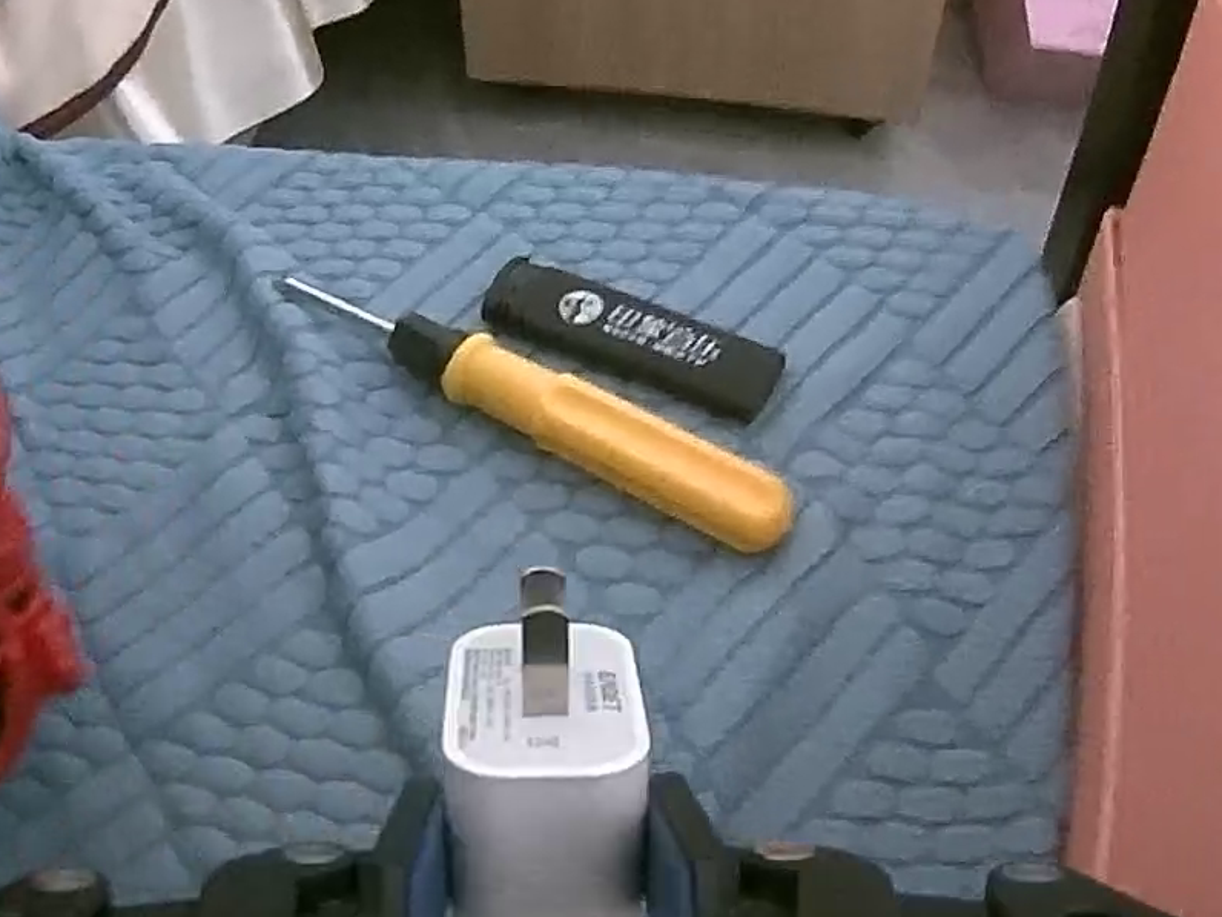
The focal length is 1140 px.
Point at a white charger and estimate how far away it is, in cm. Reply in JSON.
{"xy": [542, 811], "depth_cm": 11.7}
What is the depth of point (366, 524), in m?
0.277
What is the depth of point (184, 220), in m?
0.349
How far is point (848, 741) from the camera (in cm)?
24.6
